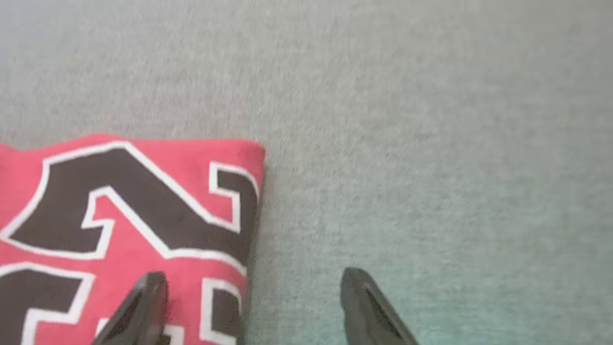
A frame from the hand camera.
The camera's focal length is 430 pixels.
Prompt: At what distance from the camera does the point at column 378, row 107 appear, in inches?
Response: 7.1 in

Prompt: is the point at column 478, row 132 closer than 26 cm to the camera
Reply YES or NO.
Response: YES

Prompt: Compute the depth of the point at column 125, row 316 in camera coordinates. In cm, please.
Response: 8.4 cm

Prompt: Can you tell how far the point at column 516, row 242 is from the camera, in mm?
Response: 140 mm

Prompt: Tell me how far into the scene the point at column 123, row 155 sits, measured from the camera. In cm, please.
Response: 13.3 cm

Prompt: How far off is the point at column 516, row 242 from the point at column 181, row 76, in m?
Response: 0.154 m

